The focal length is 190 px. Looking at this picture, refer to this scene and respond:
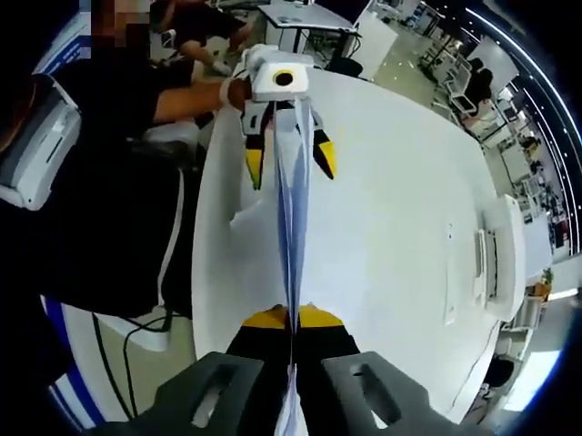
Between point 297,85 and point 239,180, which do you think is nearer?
point 297,85

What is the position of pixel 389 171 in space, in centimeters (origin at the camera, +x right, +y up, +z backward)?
(22.5, 11.3, -38.9)

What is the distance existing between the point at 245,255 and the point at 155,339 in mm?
315

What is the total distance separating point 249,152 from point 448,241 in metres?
0.512

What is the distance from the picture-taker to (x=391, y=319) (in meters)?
0.309

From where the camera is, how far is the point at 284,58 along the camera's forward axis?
0.585 ft

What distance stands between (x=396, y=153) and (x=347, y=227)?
255mm

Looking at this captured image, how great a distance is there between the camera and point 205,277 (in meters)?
0.280

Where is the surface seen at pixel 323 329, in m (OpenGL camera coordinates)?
(0.015, -0.052, -0.080)

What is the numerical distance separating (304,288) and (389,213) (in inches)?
9.10

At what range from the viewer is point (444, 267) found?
14.09 inches

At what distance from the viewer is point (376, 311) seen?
30.9cm

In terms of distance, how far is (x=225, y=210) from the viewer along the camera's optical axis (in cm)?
31.1

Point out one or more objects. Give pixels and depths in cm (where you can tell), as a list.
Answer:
- white printer [500,263]
- white table [391,182]: 38.2 cm

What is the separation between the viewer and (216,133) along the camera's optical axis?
34.4cm

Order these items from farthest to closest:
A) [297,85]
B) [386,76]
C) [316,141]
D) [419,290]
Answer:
[386,76] → [419,290] → [316,141] → [297,85]

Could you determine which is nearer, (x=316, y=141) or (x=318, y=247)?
(x=316, y=141)

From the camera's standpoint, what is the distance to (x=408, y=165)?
40.7 cm
